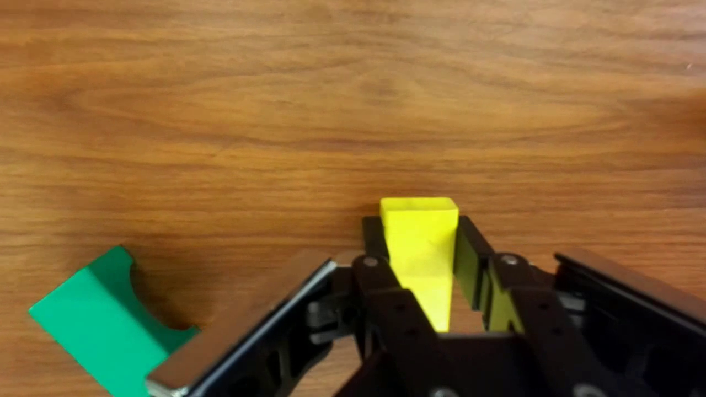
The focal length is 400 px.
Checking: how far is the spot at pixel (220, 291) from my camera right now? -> Seen from the camera, the spot at pixel (220, 291) lies at a depth of 20.5 cm.
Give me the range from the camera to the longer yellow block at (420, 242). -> The z-distance from the camera to the longer yellow block at (420, 242) is 16.7 cm.
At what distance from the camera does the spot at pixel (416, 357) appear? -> The distance from the camera to the spot at pixel (416, 357) is 7.8 cm.
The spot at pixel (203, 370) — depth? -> The scene depth at the spot at pixel (203, 370) is 8.3 cm.
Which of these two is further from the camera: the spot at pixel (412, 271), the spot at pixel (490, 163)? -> From the camera's viewpoint, the farther of the spot at pixel (412, 271) and the spot at pixel (490, 163) is the spot at pixel (490, 163).
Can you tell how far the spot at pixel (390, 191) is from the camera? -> The estimated depth of the spot at pixel (390, 191) from the camera is 20.2 cm.
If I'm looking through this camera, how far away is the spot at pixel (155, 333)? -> The range from the camera to the spot at pixel (155, 333) is 18.3 cm.
